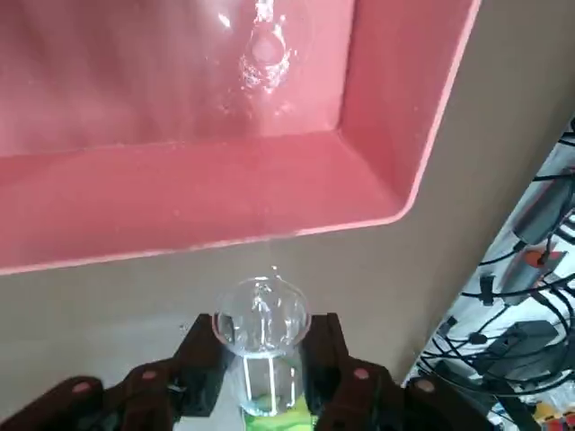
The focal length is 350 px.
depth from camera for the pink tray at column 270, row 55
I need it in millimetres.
approximately 228 mm
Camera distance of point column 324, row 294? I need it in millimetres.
approximately 431 mm
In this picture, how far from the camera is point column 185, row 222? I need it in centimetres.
approximately 19.9 cm
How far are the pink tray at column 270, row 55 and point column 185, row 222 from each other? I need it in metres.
approximately 0.123 m
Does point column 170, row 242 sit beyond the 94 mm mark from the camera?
yes
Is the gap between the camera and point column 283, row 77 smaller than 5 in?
no
